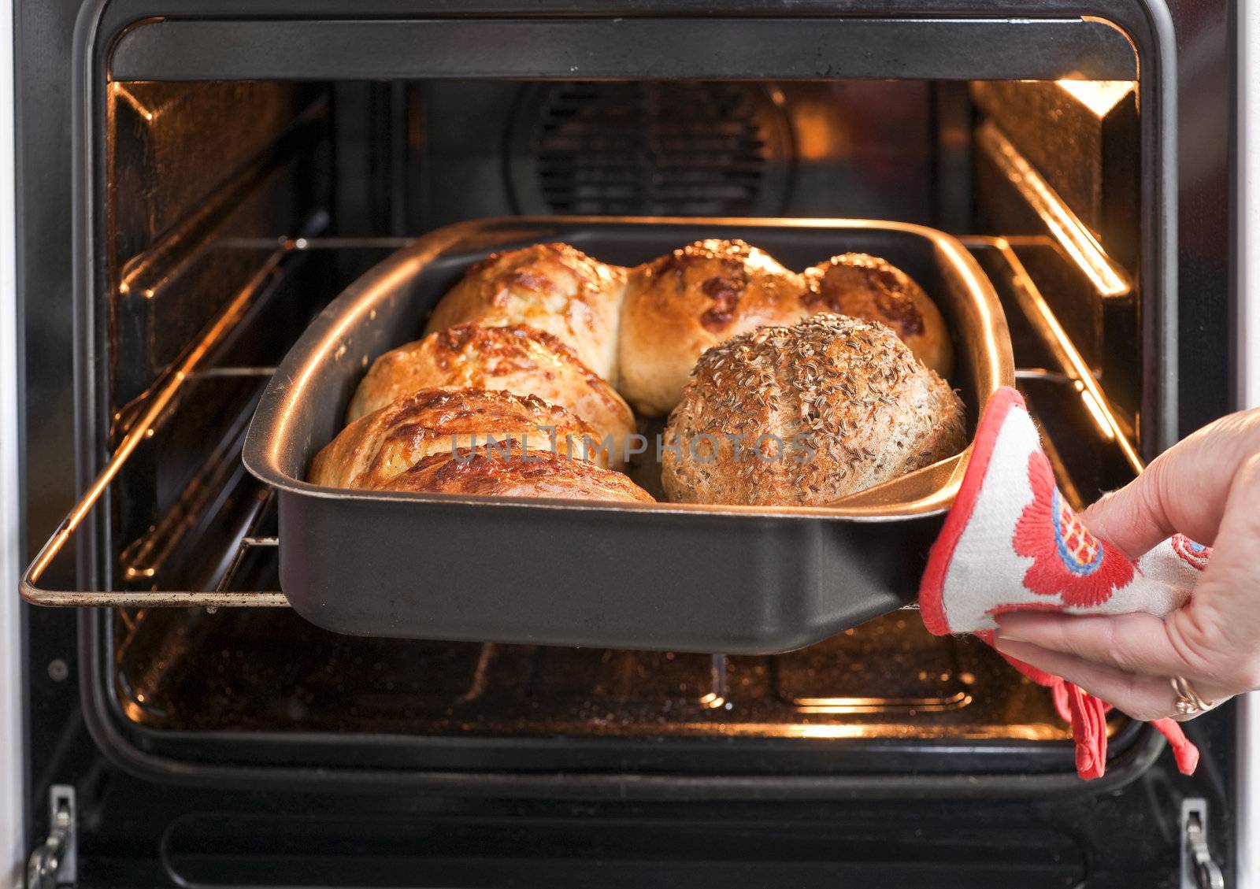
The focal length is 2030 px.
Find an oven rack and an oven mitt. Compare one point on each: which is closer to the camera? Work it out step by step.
Oven rack: pixel (262, 499), depth: about 92.6 cm
Oven mitt: pixel (1043, 565), depth: about 72.2 cm
Comparison: 72.2 < 92.6
Closer: oven mitt
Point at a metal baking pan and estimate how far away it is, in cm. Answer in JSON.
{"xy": [602, 544], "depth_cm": 71.1}
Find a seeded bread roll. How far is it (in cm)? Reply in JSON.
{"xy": [806, 416], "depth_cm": 82.2}
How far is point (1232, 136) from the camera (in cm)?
85.0
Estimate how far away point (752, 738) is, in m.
0.90
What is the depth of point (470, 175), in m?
1.16
